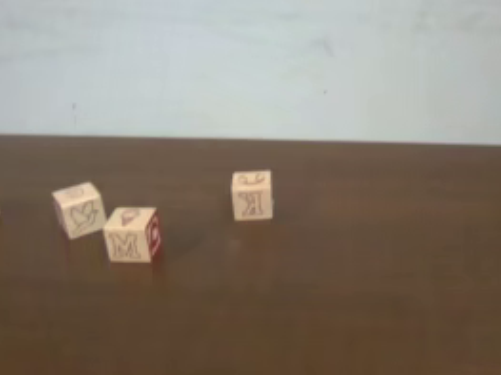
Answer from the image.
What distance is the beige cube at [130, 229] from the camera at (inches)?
16.9 in.

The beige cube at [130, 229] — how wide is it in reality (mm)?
Probably around 38 mm.

